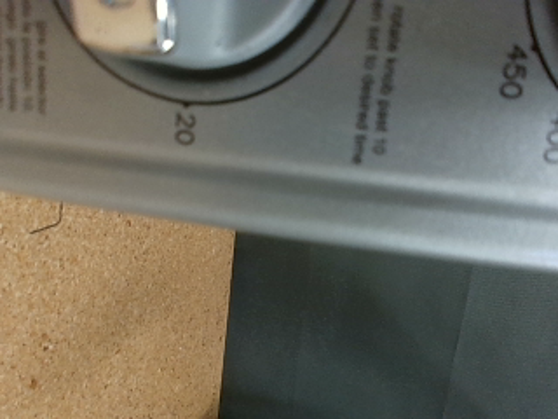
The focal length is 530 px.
### need distance point (20, 116) to the metal knob at (166, 27)
Round it.
0.04 m

### Taking the metal knob at (166, 27) as the reference, how far behind it is point (194, 294) in depth? Round it.
0.34 m

### Using depth, how far is point (468, 231) from point (194, 294)? Round it.
0.34 m

### Depth reading at point (136, 269)? Round it.
0.30 m

